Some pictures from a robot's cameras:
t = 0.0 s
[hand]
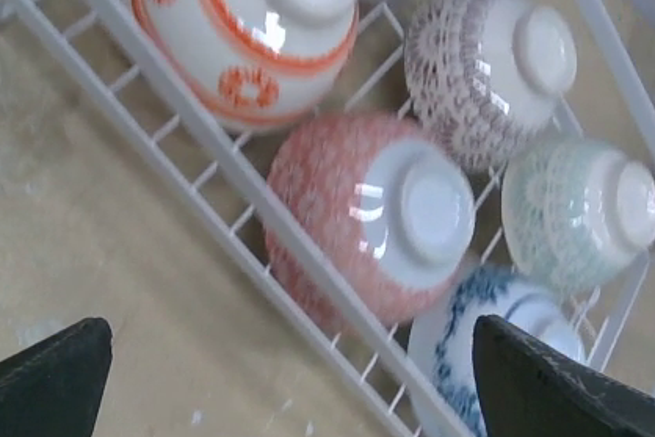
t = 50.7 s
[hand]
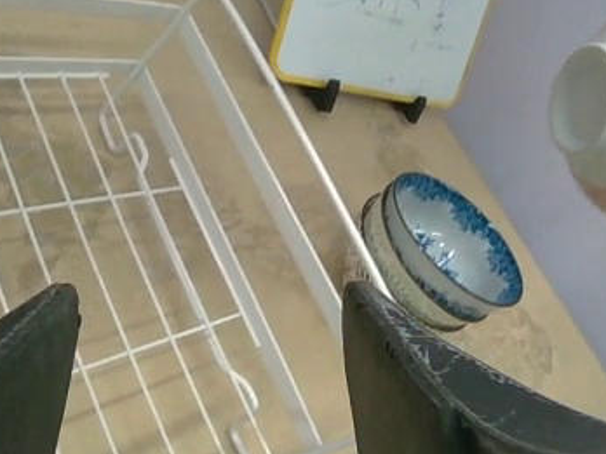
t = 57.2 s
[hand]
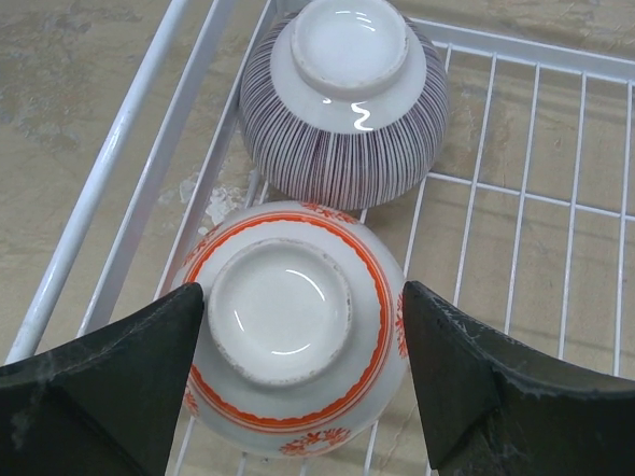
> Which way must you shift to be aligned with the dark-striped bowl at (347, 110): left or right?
Right
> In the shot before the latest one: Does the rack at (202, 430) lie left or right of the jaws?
Left
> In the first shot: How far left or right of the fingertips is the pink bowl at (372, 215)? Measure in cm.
2.9 centimeters to the right
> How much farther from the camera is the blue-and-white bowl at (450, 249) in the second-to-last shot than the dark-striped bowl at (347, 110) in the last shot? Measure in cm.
35.6 centimeters
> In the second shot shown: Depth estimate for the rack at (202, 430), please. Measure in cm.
38.2 centimeters
